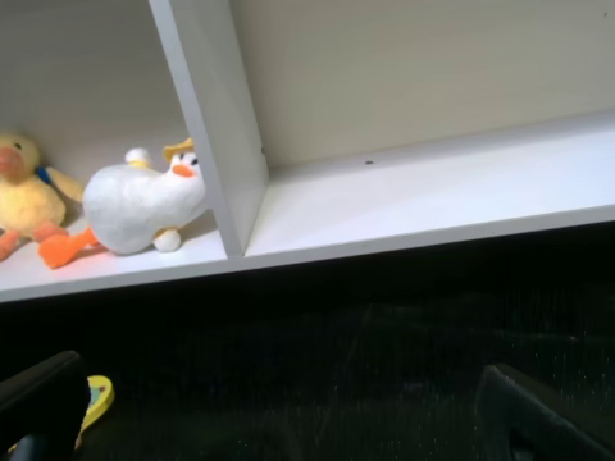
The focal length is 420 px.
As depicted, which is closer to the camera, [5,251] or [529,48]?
[5,251]

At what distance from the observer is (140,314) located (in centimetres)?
42.4

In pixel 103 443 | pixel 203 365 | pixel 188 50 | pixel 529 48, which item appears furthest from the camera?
pixel 529 48

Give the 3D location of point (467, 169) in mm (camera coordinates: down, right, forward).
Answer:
(-55, 143, 384)

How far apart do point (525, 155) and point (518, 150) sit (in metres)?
0.017

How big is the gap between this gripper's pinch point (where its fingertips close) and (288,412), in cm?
21.6

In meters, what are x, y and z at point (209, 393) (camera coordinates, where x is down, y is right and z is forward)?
(0.126, -0.076, 0.319)

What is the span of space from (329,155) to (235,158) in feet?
0.564

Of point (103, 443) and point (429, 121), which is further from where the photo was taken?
point (429, 121)

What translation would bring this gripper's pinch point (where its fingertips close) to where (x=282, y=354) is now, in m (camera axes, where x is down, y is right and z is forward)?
(0.070, -0.016, 0.243)

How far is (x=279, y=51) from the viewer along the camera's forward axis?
427mm

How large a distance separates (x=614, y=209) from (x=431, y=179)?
0.442 feet

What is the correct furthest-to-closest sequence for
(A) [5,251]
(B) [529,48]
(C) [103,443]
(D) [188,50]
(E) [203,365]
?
(B) [529,48]
(A) [5,251]
(E) [203,365]
(C) [103,443]
(D) [188,50]

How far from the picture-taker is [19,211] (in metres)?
0.408

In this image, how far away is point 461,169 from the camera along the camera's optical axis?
38.7 cm

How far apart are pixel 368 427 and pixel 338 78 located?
1.090 ft

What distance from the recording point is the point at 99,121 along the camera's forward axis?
1.422ft

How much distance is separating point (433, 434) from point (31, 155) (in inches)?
17.75

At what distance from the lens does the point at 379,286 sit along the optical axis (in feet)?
1.298

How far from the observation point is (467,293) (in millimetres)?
366

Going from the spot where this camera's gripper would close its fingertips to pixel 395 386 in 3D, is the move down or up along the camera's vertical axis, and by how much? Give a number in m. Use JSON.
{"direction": "down", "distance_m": 0.078}

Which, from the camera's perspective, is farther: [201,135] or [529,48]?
[529,48]

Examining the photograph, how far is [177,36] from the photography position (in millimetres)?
246

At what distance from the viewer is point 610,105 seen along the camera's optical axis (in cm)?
45.5

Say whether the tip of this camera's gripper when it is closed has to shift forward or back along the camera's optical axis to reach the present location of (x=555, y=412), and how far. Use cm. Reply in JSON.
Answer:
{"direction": "back", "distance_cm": 2.2}

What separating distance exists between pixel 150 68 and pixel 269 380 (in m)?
0.319

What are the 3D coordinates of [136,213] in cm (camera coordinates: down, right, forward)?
(-1.4, -13.7, 33.0)
